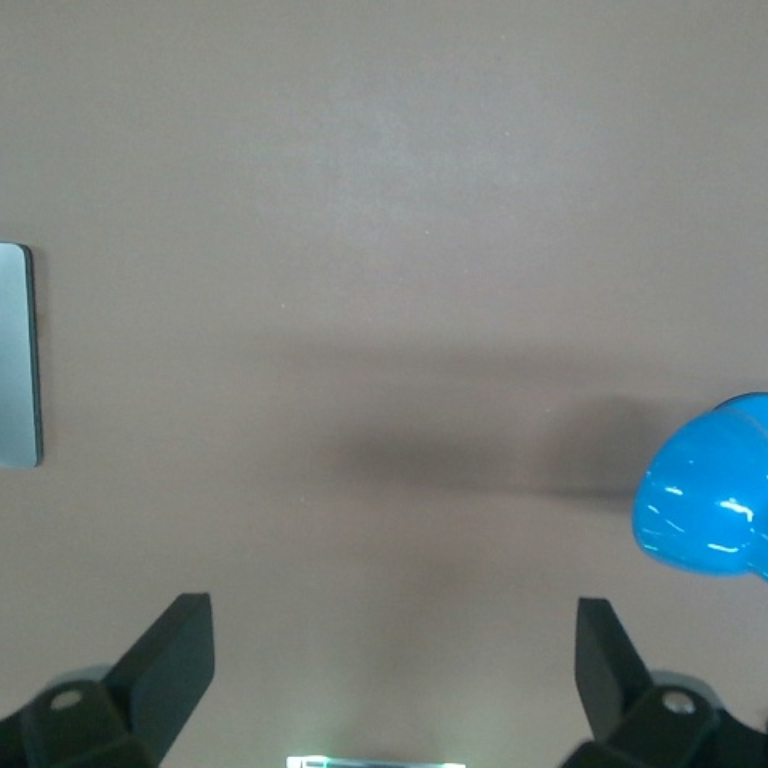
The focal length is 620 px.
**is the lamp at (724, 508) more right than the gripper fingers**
yes

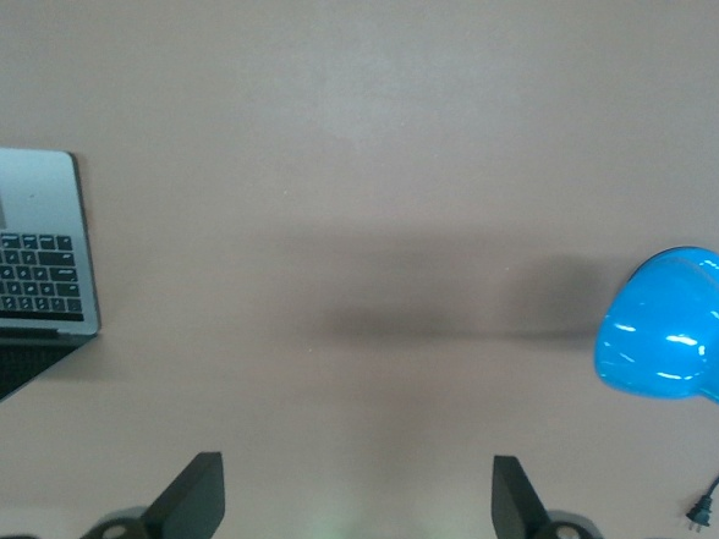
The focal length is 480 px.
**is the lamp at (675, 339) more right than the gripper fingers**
yes

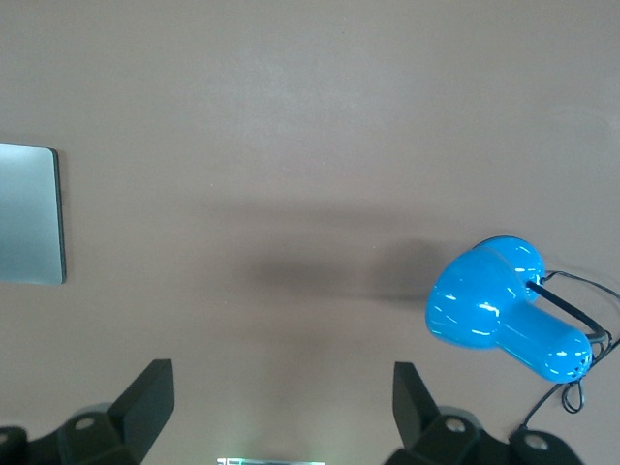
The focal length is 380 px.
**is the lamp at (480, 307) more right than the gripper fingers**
yes

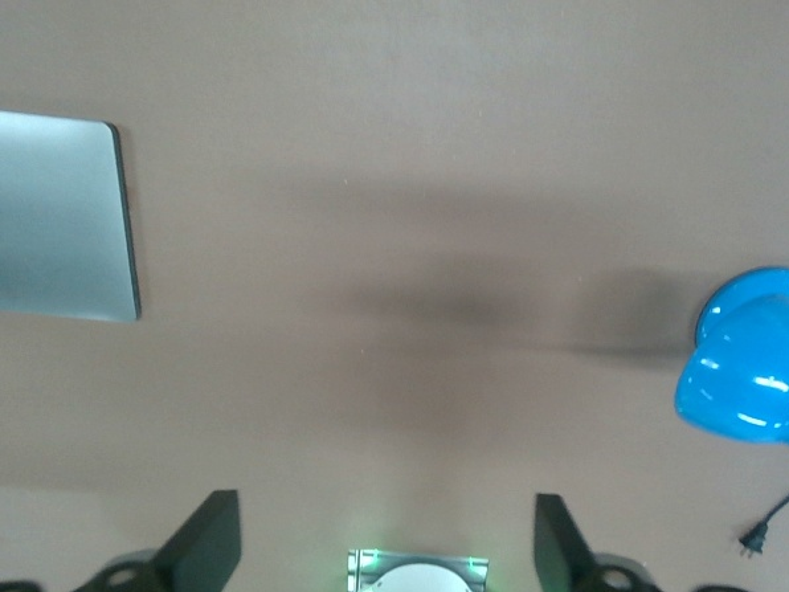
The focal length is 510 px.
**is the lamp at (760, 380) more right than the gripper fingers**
yes

